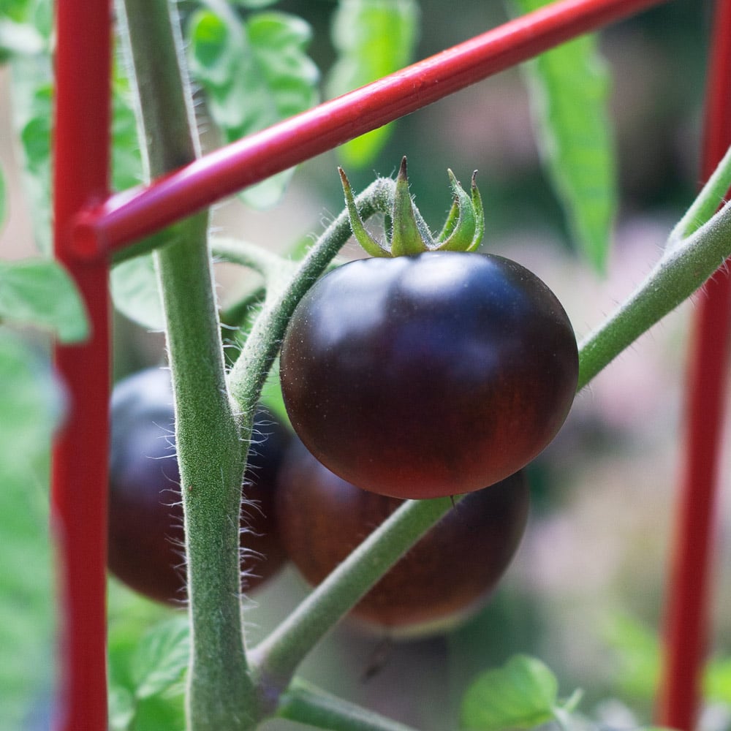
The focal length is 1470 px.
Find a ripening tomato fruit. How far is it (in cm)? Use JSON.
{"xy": [429, 372], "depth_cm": 23.8}
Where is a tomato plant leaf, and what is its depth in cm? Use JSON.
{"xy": [254, 77], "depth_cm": 34.9}
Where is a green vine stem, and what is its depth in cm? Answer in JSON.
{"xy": [294, 292], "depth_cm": 26.3}
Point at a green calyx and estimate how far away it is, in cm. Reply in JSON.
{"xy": [415, 226], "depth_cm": 25.9}
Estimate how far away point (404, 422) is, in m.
0.24
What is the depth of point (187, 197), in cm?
21.5
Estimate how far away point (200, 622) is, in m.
0.27
